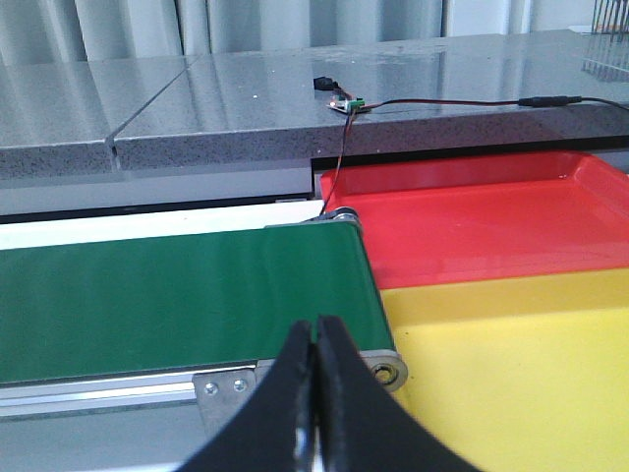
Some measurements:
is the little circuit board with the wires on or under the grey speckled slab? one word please on
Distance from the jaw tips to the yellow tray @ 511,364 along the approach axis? 18.5 centimeters
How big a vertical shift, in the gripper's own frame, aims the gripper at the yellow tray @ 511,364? down: 13.8 centimeters
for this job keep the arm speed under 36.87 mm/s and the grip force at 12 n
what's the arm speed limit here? 36.87 mm/s
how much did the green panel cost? can't tell what the green panel cost just from the photo.
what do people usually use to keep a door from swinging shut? a doorstop
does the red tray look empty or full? it looks empty
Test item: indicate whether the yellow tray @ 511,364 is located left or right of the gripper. right
